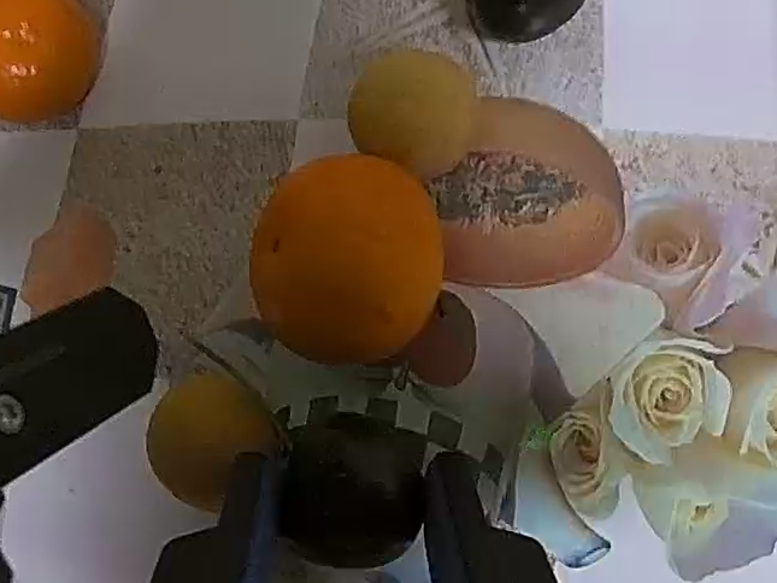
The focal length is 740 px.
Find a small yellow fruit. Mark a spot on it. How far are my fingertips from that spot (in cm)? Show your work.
Where the fingertips would meet: pixel (348, 490), depth ≈ 12.9 cm
Small yellow fruit: pixel (205, 437), depth ≈ 13.1 cm
Ahead = object depth − fingertip depth = 13.1 − 12.9 = 0.2 cm
Right of the fingertips ≈ -2.6 cm
Down from the fingertips ≈ -0.9 cm
Distance = √(ahead² + right² + down²) = √(0.2² + (-2.6)² + (-0.9)²) = 2.8 cm
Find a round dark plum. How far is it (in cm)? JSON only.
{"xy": [353, 498], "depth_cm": 11.6}
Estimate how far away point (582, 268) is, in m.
0.132
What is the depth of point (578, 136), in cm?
13.7
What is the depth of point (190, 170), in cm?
16.8
